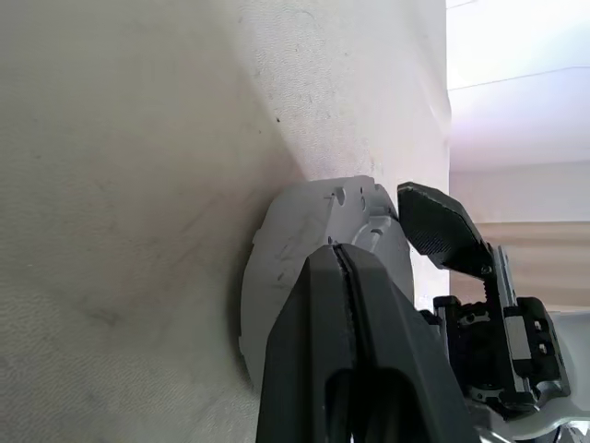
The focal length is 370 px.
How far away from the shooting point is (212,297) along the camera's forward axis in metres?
0.105

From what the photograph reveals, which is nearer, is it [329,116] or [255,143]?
[255,143]

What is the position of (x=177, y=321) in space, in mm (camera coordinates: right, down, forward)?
(-31, 25, 94)

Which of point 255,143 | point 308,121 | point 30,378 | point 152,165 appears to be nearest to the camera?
point 30,378

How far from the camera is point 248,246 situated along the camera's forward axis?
4.69 inches

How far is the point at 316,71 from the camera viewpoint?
6.71 inches

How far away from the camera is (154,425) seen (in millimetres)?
87

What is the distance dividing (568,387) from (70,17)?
7.79 inches

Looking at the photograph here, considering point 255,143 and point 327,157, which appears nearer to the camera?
point 255,143

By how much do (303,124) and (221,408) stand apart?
11.4 cm

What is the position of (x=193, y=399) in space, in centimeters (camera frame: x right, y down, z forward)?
(-2.8, 4.7, 9.8)

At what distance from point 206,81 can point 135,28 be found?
0.97 inches

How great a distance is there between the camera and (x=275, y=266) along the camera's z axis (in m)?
0.109

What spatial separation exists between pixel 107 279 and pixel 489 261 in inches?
6.34

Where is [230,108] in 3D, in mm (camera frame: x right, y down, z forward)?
(-21, -37, 115)

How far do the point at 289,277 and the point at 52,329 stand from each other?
0.189ft

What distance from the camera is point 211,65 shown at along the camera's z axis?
0.109m

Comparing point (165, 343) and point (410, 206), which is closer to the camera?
point (165, 343)

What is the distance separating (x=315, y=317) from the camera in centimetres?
6.4

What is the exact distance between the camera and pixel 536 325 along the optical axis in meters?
0.154

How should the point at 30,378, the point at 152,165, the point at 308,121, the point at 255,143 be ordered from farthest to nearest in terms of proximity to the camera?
the point at 308,121 > the point at 255,143 > the point at 152,165 > the point at 30,378

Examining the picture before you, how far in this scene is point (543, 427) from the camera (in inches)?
5.35

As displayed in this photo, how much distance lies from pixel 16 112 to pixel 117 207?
0.084ft
